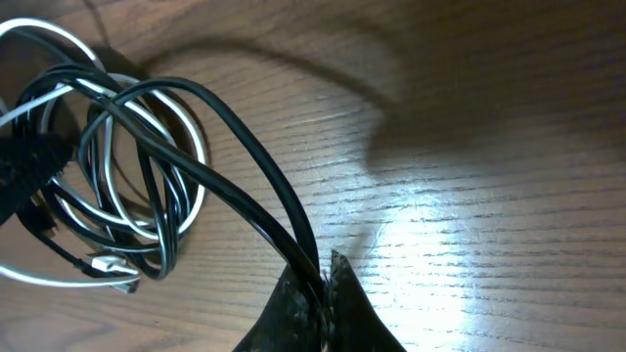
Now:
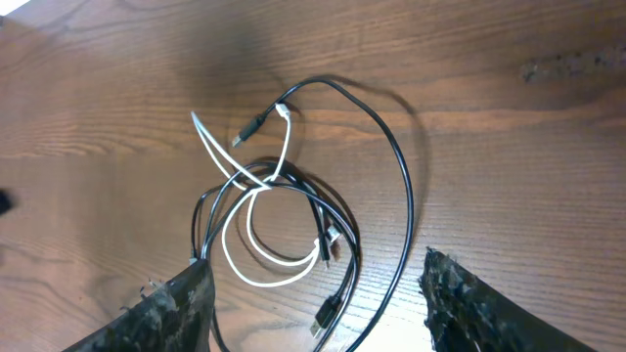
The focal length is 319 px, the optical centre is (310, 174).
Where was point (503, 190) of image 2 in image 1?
[455, 56]
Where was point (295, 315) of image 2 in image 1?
[184, 327]
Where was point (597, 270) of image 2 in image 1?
out of view
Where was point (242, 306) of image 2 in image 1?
[119, 325]
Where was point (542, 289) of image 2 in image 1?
[548, 239]
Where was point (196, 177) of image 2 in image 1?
out of view
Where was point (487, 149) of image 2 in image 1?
out of view
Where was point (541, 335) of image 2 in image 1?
on the gripper
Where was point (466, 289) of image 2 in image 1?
on the gripper
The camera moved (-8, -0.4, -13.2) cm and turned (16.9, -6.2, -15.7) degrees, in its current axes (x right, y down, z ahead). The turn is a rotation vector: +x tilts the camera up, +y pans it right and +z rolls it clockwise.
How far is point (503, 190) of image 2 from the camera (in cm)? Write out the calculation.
Same point in image 1: (455, 56)
Lens distortion: small
With the camera's turn undone = (455, 56) rotated by (-16.9, 6.2, 15.7) degrees = (506, 198)
Shift in y = 198 - 190 = 8 px, too small to triangulate
Estimated depth: about 23.6 cm
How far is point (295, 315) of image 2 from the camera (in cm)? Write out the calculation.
Same point in image 1: (184, 327)
Lens distortion: small
With the camera's turn undone = (184, 327) rotated by (-16.9, 6.2, 15.7) degrees = (147, 408)
Shift in x = 147 - 295 = -148 px
Pixels from centre = 147 - 310 = -163 px
Depth = (focal length * move right - pixels from centre * move ahead) / shift = (319 * (-8) - (-163) * (-13.2)) / (-148) = (-2552 - 2151.6) / (-148) = -4703.6 / (-148) = 31.8 cm
